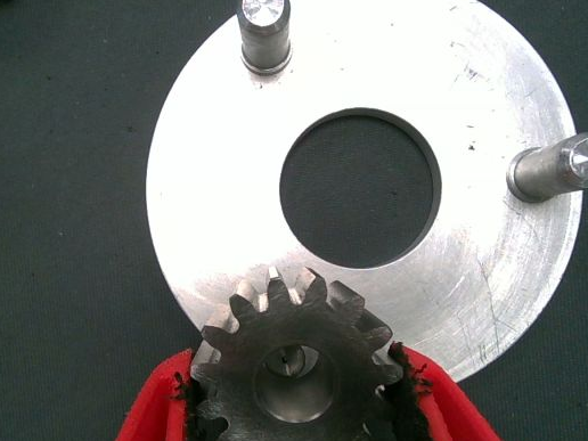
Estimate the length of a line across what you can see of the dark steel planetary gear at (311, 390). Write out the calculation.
True span ≈ 3.8 cm
Edge pixels: (216, 313), (368, 436)
Span in pixels = √((368 - 216)² + (436 - 313)²) = 196 px
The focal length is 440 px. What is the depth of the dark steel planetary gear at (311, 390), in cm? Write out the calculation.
Distance = focal length × true span / span in pixels = 440 × 3.8 / 196 = 8.5 cm
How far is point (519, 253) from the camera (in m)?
0.13
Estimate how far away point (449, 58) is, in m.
0.13
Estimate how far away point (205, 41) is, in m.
0.14
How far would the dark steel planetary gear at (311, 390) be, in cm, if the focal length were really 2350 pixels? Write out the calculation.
Distance = focal length × true span / span in pixels = 2350 × 3.8 / 196 = 45.6 cm
